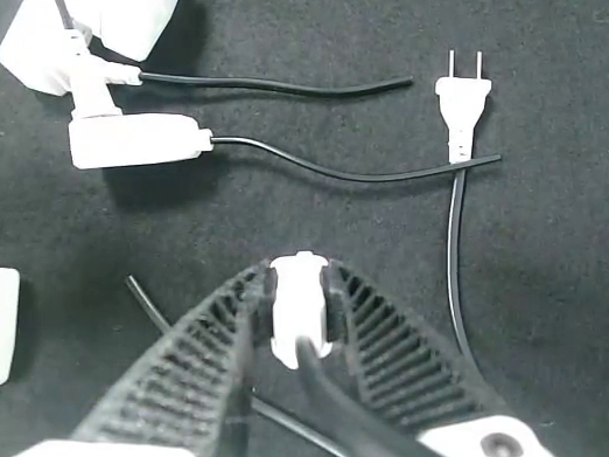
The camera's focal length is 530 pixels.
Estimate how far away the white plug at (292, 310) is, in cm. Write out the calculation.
Real size ~ 1.2 cm
Endpoints: (272, 311), (325, 309)
Size in the image = sqrt((325 - 272)**2 + (311 - 309)**2) = 53 px
Depth = focal length * real size / size in the image = 530 * 1.2 / 53 = 12.0 cm
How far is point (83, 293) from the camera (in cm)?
23.4
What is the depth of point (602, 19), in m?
0.255
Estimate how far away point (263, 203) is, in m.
0.240
